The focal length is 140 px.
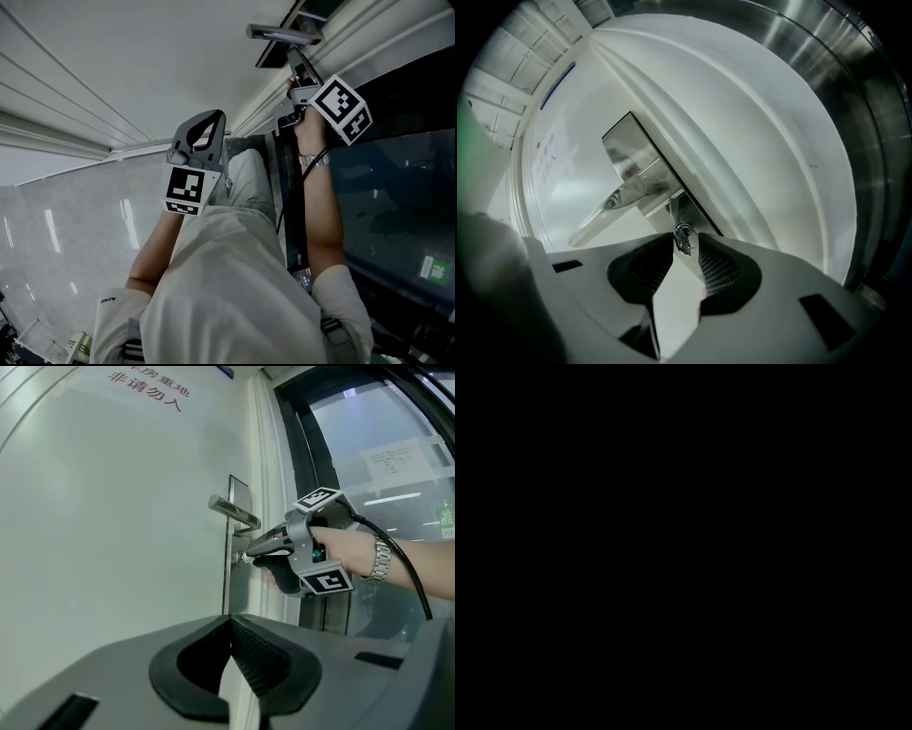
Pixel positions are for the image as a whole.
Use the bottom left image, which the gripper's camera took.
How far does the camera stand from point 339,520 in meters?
0.185

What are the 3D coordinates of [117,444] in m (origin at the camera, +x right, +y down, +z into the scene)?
(-0.169, -0.158, 0.156)

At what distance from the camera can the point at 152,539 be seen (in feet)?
0.643

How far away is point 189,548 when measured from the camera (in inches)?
9.32

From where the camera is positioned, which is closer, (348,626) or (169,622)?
(169,622)

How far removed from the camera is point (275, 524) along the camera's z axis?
0.370 meters

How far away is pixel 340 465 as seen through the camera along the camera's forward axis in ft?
1.784

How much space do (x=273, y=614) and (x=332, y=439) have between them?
947 mm

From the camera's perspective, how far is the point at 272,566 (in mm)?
238

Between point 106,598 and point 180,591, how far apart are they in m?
0.109

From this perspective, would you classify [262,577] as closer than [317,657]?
No

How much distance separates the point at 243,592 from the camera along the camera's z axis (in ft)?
1.016

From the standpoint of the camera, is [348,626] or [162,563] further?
[348,626]

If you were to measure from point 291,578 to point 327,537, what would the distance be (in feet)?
0.267

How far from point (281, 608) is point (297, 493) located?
1.688 ft

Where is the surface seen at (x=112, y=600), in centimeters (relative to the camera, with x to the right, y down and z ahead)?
(-15.1, 6.9, 14.9)

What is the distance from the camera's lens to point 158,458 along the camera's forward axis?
20.4 centimetres
